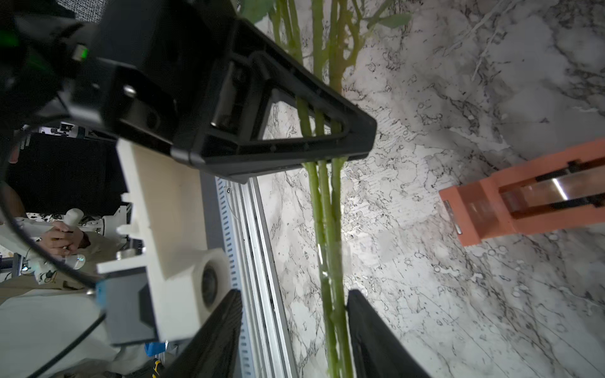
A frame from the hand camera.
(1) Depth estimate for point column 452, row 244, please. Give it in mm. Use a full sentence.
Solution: From the viewpoint of this photo, point column 452, row 244 is 211 millimetres away.
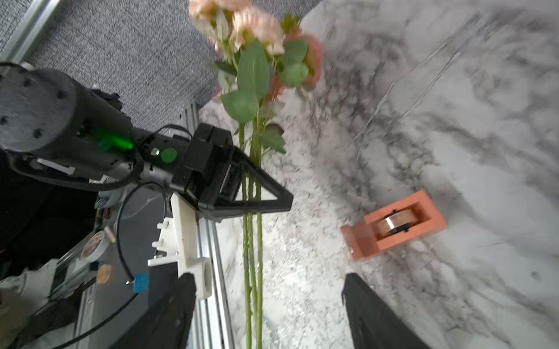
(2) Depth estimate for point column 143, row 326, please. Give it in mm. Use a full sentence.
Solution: From the viewpoint of this photo, point column 143, row 326 is 64 millimetres away.
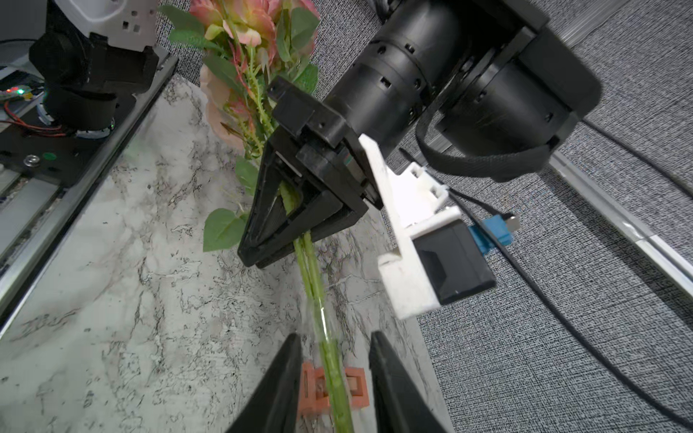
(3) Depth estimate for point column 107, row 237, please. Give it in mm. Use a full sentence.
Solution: From the viewpoint of this photo, point column 107, row 237 is 287 millimetres away.
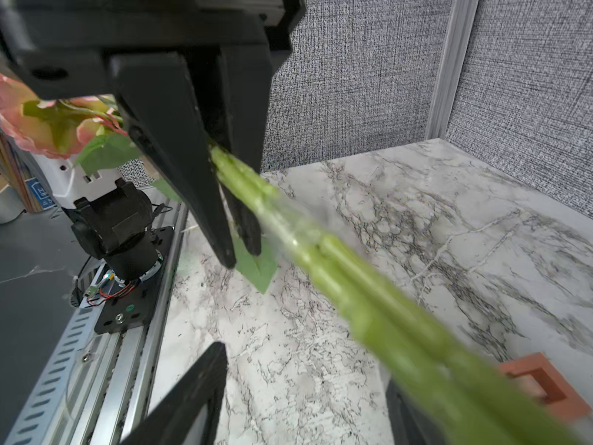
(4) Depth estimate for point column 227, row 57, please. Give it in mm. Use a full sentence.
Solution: From the viewpoint of this photo, point column 227, row 57 is 89 millimetres away.
